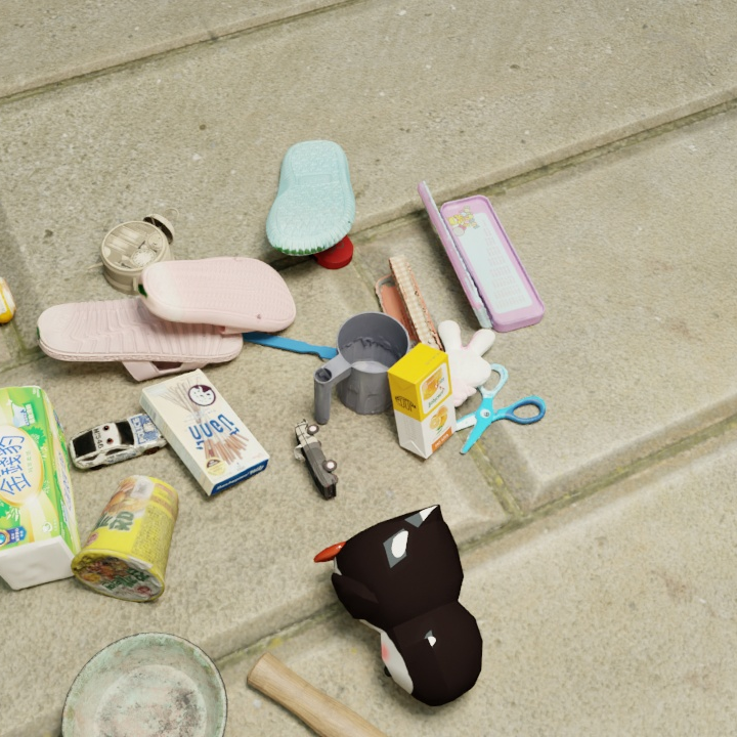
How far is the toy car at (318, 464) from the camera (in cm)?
106.7
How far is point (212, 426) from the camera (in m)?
1.065
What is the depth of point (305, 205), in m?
1.212
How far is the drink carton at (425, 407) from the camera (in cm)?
106.7
